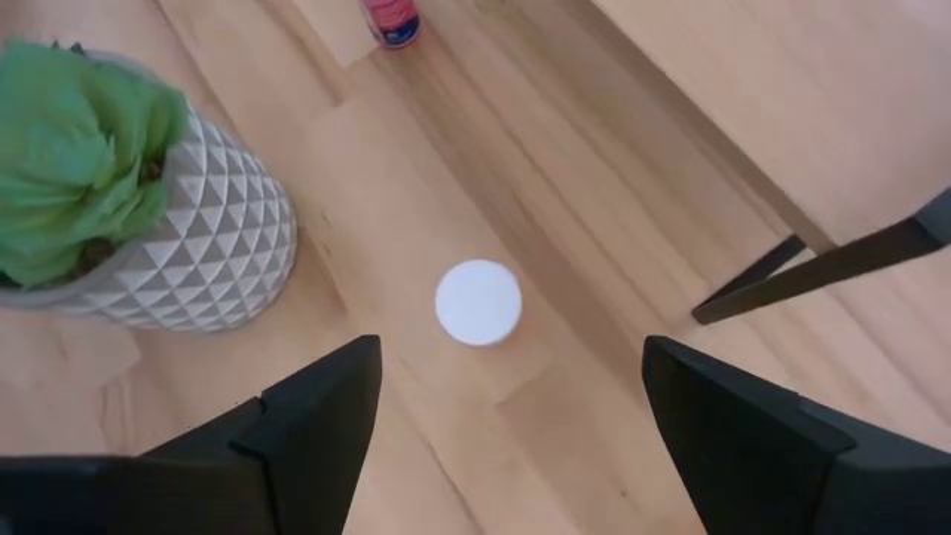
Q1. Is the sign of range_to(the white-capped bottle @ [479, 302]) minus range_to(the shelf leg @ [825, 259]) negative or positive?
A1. Positive.

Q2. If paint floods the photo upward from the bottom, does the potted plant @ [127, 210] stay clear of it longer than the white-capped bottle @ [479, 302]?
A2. Yes.

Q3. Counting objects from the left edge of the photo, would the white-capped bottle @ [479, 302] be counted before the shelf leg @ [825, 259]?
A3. Yes.

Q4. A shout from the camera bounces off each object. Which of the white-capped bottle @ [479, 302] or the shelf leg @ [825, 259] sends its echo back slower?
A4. The white-capped bottle.

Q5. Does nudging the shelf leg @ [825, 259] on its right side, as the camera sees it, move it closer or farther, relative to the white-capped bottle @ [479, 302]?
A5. Closer.

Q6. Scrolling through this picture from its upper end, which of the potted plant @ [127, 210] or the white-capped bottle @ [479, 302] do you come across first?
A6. The potted plant.

